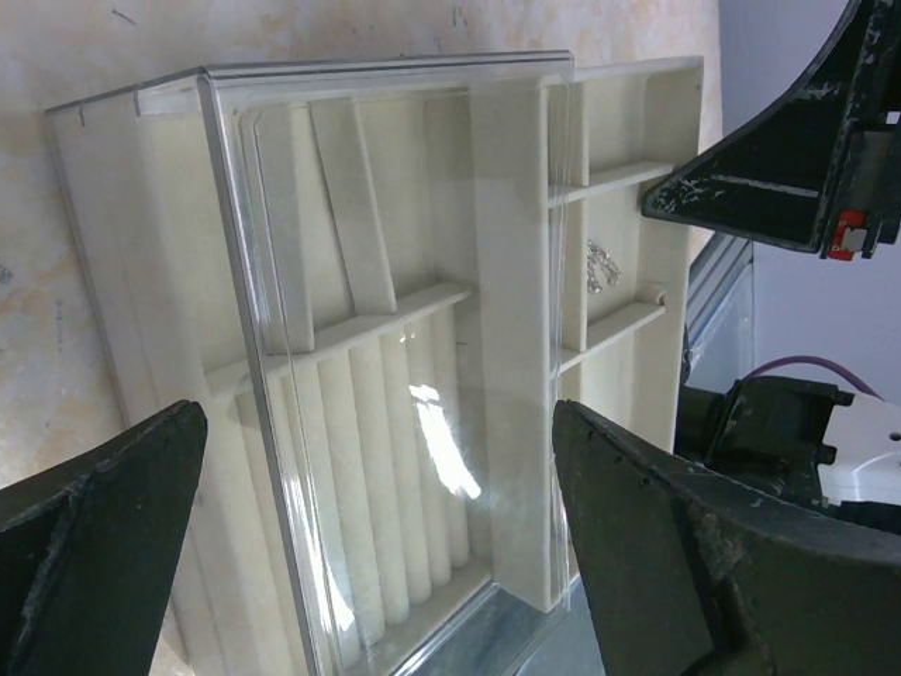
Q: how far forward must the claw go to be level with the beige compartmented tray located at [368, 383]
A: About 0.051m.
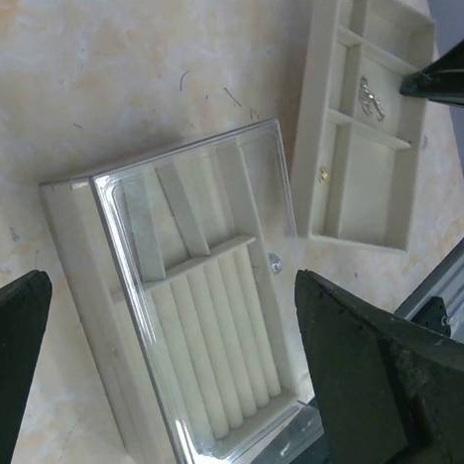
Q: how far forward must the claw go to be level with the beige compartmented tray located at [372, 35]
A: About 0.316m.
